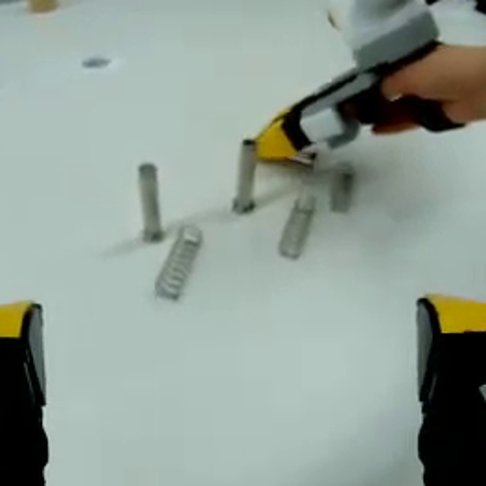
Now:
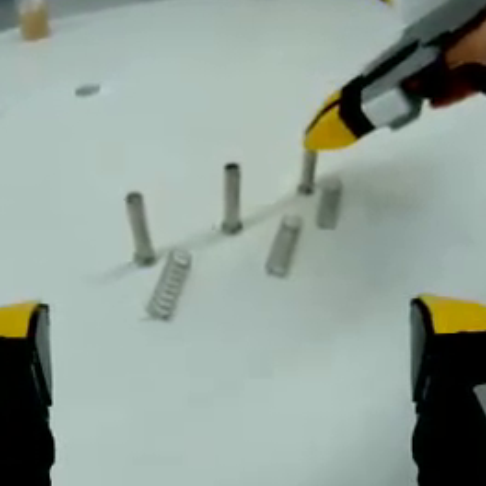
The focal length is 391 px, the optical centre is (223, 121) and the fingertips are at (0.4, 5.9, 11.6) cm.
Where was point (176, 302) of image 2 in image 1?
[185, 281]
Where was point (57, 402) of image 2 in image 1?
[51, 399]
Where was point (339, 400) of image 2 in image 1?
[349, 390]
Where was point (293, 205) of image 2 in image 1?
[307, 186]
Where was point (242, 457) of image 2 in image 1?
[250, 447]
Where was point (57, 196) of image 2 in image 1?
[63, 166]
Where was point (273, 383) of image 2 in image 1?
[284, 370]
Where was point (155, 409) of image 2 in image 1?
[162, 393]
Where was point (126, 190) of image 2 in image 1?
[139, 161]
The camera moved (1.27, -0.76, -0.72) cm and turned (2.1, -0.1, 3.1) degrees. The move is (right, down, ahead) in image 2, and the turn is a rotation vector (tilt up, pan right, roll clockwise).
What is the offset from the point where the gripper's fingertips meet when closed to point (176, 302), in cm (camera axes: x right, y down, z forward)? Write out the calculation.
In image 1: (185, 281)
Lens distortion: too large to triangulate
Depth by eye ≈ 23.4 cm
Right of the camera ≈ -3.1 cm
Down from the camera ≈ 11.8 cm
Offset = (right, down, depth) − fingertips = (-3.1, 11.8, 23.4) − (0.4, 5.9, 11.6) = (-3.5, 5.9, 11.8) cm
Between the fingers? no
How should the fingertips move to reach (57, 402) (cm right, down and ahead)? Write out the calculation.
In image 1: (51, 399)
Lens distortion: too large to triangulate
Depth by eye ≈ 16.2 cm
Right of the camera ≈ -9.2 cm
Down from the camera ≈ 15.7 cm
Offset = (right, down, depth) − fingertips = (-9.2, 15.7, 16.2) − (0.4, 5.9, 11.6) = (-9.6, 9.8, 4.6) cm
Between the fingers? no
